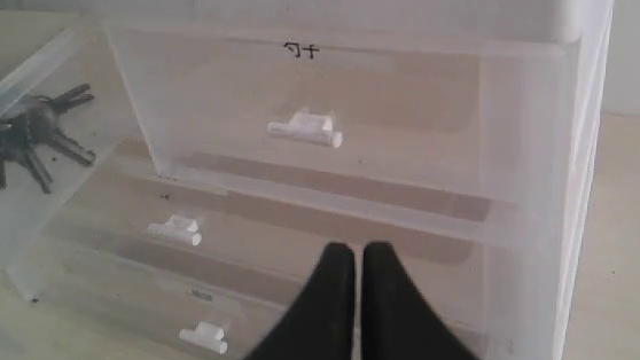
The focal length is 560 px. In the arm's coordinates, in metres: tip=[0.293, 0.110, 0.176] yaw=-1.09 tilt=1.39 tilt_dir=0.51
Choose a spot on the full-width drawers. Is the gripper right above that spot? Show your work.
Full-width drawers: pixel (176, 229)
Going straight down, the gripper lands: below the image
Gap right in the image ≈ -0.170 m
Gap up in the image ≈ 0.258 m
Image right, in the arm's axes = (cos(yaw), sin(yaw)) = (cos(-1.09), sin(-1.09)) = (0.462, -0.887)
Image up, in the arm's axes = (-sin(yaw), cos(yaw)) = (0.887, 0.462)
Move = gap right × image right + gap up × image up = -0.170 × (0.462, -0.887) + 0.258 × (0.887, 0.462) = (0.150, 0.270) m
Target = tip + move = (0.293, 0.110) + (0.150, 0.270) = (0.443, 0.380) m
Distance to move = √(0.150² + 0.270²) = 0.309 m
Lined up (within 0.02 m)? 0.309 ≥ 0.02, so no
